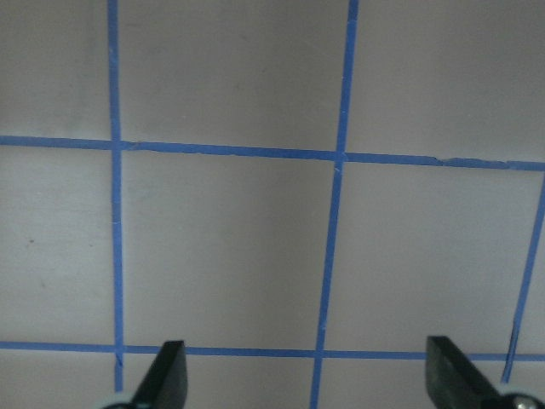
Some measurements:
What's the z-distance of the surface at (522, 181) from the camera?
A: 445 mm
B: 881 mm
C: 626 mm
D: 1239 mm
A
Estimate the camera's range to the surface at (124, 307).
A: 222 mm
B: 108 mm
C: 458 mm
C
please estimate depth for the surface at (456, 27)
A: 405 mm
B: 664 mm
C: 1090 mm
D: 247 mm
A
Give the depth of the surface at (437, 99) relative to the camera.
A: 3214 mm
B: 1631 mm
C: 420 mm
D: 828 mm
C
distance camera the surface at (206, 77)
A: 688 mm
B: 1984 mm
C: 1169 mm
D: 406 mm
D
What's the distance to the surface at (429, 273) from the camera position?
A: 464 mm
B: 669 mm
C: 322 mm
A
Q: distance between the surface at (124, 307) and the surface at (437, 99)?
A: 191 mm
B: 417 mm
B
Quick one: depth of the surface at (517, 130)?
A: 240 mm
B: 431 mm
B
